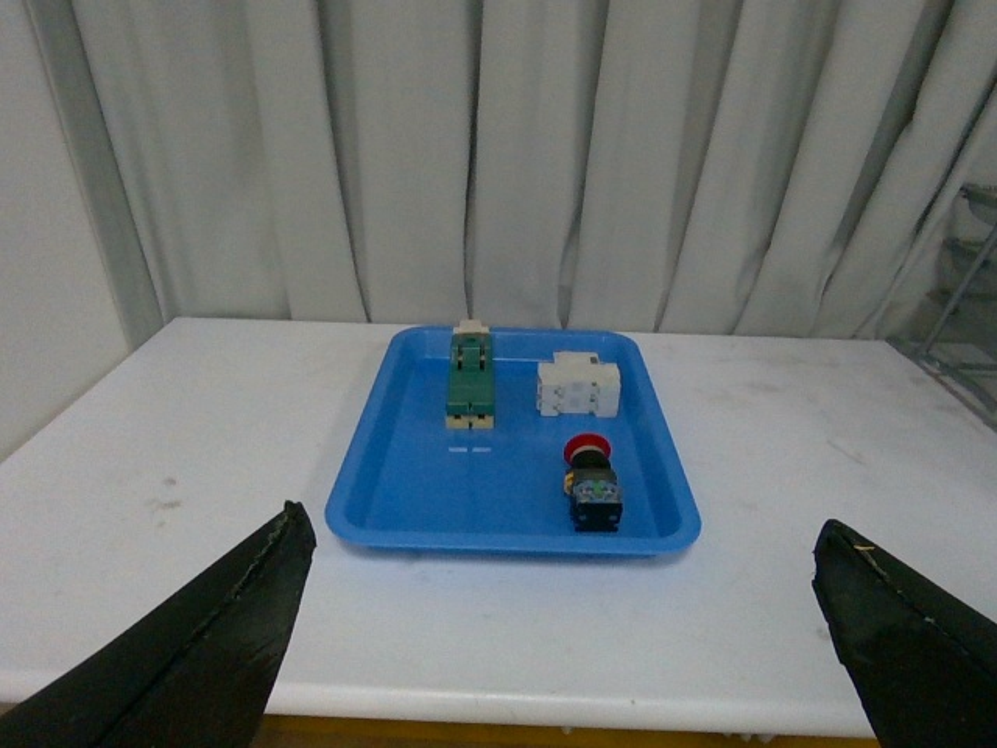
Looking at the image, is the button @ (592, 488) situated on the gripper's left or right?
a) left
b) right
b)
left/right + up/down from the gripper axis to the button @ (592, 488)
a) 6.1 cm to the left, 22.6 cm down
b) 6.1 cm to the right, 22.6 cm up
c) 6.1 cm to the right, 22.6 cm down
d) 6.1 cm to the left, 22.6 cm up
c)
